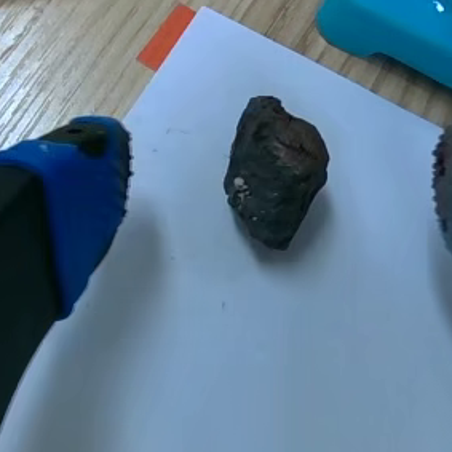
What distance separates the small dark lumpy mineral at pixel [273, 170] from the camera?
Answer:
114 mm
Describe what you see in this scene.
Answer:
A dark, rough lump that looks like a rock sits on a white sheet on a wood-grain surface. Gripper fingers reach in from the left and right edges, the left one black and blue. A bit of orange and part of a blue object show near the top.
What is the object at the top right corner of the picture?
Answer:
It is a smooth, bright blue object that looks like plastic, only partly in view.
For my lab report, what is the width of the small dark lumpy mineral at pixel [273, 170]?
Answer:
19 mm
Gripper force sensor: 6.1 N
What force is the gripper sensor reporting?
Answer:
6.1 N
